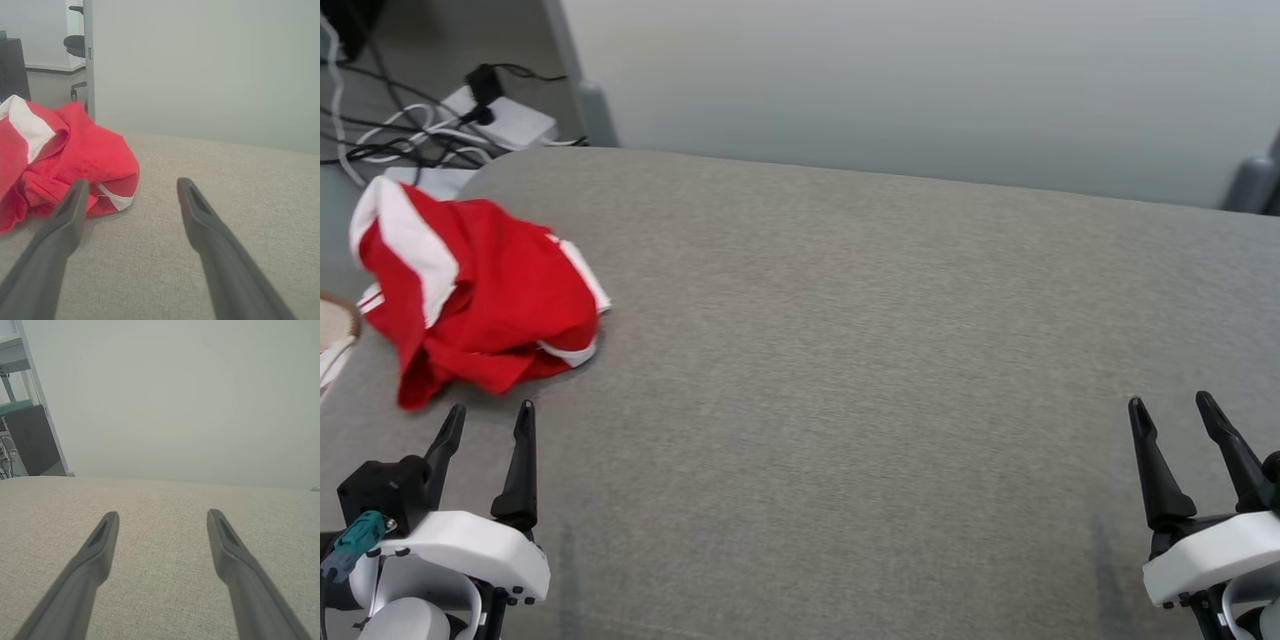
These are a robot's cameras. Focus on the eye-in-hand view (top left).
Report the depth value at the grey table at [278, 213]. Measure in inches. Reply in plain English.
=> Measured from the camera, the grey table at [278, 213] is 12.3 in away.
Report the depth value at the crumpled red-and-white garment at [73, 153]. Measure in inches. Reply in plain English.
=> Measured from the camera, the crumpled red-and-white garment at [73, 153] is 8.7 in away.
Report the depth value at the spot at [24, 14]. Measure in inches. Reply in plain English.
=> Measured from the camera, the spot at [24, 14] is 98.3 in away.
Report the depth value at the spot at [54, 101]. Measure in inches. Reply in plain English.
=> Measured from the camera, the spot at [54, 101] is 73.6 in away.
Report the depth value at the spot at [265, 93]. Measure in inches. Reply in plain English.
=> Measured from the camera, the spot at [265, 93] is 29.7 in away.
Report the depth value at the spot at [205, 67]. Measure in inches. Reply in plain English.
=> Measured from the camera, the spot at [205, 67] is 29.0 in away.
